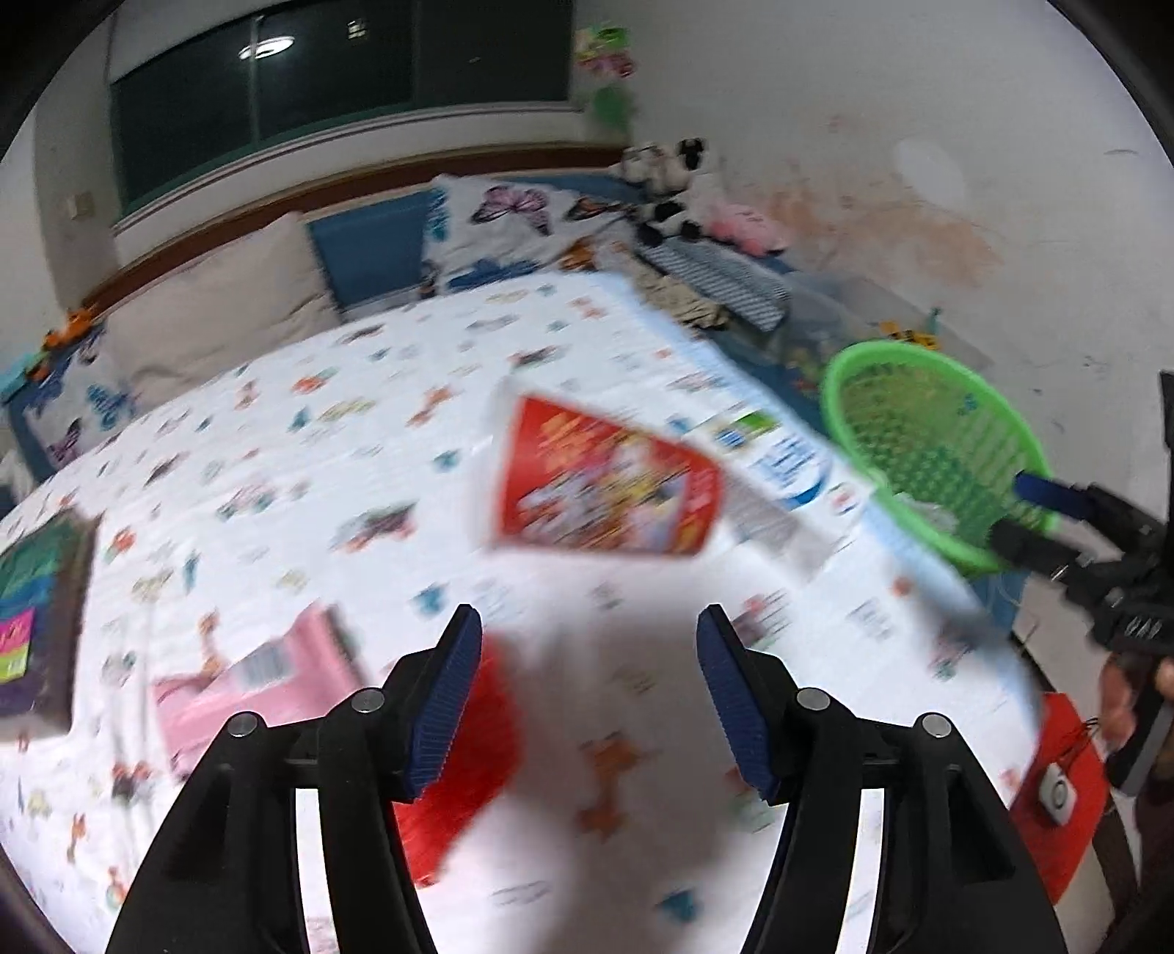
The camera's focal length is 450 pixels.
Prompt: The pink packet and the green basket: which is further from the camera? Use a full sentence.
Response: When the pink packet and the green basket are compared by camera distance, the farther is the green basket.

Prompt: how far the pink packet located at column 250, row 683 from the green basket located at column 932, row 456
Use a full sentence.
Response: In the real scene, the pink packet and the green basket are separated by 25.4 in, point to point.

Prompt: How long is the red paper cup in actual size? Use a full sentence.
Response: The longest measurement of the red paper cup is around 4.1 in.

